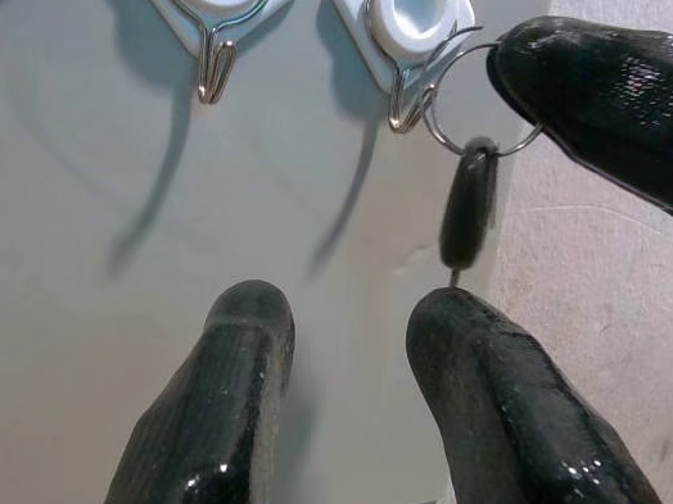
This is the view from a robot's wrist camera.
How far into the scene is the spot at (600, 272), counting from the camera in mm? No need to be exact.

285mm

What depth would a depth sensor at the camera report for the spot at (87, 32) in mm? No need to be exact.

131mm

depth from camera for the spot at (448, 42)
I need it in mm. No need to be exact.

178mm

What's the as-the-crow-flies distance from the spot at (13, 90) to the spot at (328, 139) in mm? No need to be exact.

90mm

